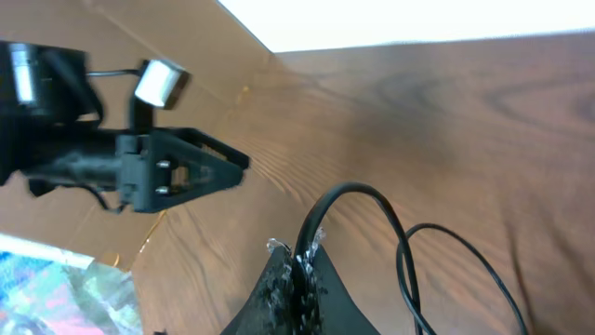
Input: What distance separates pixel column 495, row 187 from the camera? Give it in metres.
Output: Pixel column 495, row 187 sits about 0.336 m away.
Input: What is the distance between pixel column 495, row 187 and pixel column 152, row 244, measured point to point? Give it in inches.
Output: It's about 34.5 in.
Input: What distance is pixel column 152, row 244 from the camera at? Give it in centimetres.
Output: 89.0 cm from the camera.
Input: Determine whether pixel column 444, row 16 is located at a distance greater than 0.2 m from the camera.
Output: Yes.
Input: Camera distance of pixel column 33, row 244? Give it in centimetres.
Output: It's roughly 79.8 cm from the lens.
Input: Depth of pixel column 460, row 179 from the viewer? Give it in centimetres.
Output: It's 36.7 cm away.
